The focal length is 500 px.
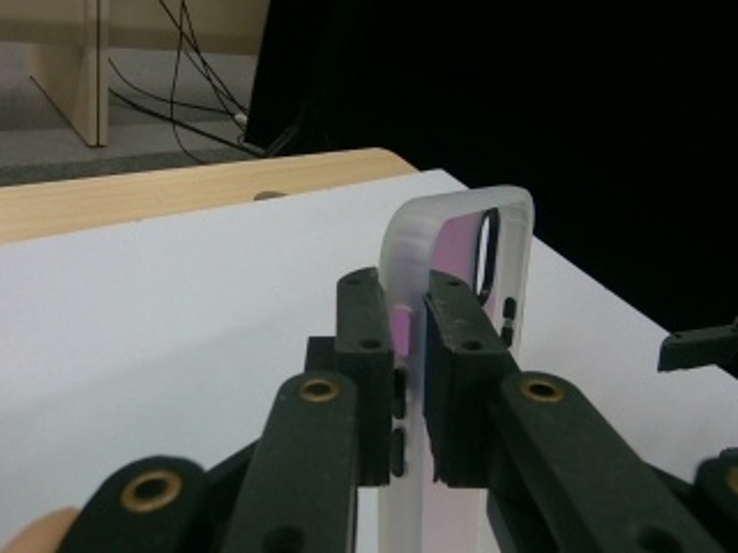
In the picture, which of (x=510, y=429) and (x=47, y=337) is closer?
(x=510, y=429)

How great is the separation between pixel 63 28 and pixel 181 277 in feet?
4.653

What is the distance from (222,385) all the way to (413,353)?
8.50 inches

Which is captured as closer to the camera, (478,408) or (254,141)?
(478,408)

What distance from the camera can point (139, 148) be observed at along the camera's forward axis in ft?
5.562

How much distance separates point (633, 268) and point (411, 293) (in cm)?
102.6

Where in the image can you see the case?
(462,231)

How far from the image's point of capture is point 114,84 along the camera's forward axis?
78.14 inches

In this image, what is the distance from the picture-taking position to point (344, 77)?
1.405 meters

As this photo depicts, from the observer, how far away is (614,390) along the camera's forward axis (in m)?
0.410

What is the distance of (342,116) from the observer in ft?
4.831

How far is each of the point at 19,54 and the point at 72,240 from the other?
218.4cm

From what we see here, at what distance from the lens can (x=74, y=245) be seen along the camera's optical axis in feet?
1.126

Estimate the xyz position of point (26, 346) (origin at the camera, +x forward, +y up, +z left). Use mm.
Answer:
(271, -39, 190)

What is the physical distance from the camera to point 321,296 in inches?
15.33

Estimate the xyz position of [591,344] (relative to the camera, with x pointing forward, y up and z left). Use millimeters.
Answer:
(450, -61, -198)

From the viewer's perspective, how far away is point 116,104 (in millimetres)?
1879

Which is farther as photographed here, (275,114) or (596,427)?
(275,114)
